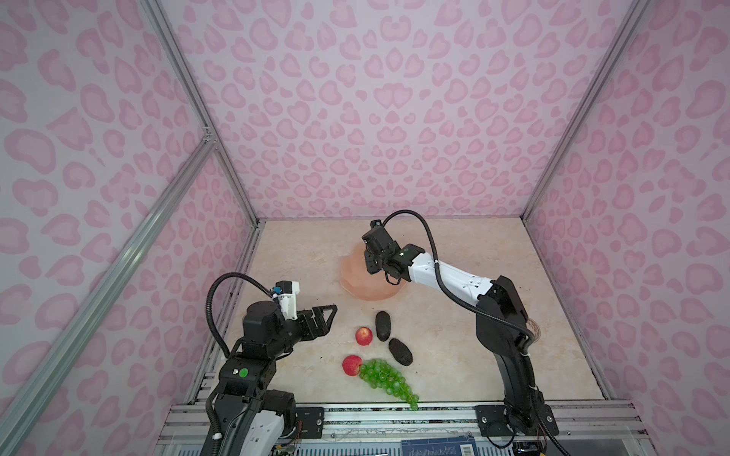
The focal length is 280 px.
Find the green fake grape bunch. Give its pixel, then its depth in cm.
(376, 372), 79.4 cm
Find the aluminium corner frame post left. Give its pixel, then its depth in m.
(242, 189), 1.132 m
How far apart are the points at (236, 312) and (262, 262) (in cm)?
21.1
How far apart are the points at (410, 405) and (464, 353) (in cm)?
22.6
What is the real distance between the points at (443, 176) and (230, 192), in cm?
83.1
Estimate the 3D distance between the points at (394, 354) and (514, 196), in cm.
82.0
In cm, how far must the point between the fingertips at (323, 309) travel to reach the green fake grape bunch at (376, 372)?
23.8
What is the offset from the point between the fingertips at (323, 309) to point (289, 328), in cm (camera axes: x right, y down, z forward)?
-5.3, 1.4, -11.8
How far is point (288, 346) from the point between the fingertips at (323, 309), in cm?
14.9
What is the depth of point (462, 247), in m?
1.138
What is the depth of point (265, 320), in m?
0.540
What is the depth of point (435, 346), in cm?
88.7
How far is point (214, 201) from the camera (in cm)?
99.6
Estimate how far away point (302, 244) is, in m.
1.153
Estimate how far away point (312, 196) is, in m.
1.176
